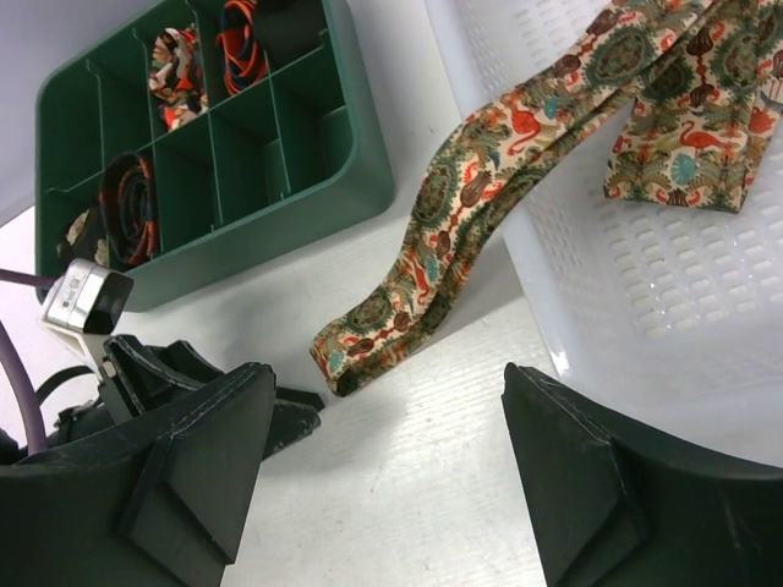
Prompt: From the camera's view, compared with the green tray at (356, 160), is the basket at (661, 332) right or left?
Response: right

Prompt: Down or up: in the picture, where is the basket at (661, 332) compared with the green tray at (356, 160)?
Response: down

